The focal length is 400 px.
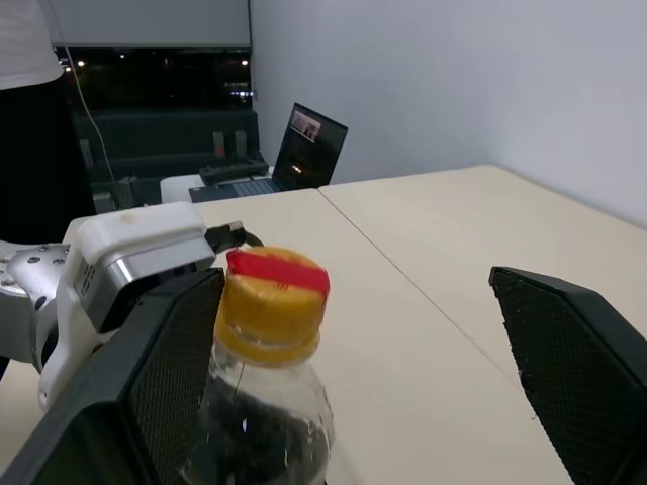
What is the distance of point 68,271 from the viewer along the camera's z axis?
0.13 m

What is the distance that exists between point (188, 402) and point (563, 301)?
74 mm

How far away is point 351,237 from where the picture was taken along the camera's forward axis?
520mm

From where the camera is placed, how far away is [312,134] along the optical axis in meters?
0.89

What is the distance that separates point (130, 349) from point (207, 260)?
0.233ft

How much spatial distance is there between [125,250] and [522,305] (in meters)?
0.11

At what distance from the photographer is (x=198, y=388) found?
82mm

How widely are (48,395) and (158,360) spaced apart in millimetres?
128

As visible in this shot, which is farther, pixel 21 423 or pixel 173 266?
pixel 21 423

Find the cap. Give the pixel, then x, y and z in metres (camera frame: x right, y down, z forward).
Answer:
(271, 304), at (-0.011, 0.014, 0.094)

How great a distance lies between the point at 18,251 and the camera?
9.02 inches

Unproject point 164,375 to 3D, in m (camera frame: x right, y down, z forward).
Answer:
(-0.026, 0.022, 0.066)

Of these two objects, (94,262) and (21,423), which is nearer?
(94,262)

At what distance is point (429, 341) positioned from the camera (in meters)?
0.35

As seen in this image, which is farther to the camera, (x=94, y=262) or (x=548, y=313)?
(x=94, y=262)

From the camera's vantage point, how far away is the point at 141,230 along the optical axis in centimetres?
12.5

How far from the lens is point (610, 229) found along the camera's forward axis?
55.8 cm

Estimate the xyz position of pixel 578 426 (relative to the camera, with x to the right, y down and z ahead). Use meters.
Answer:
(0.046, 0.032, 0.069)
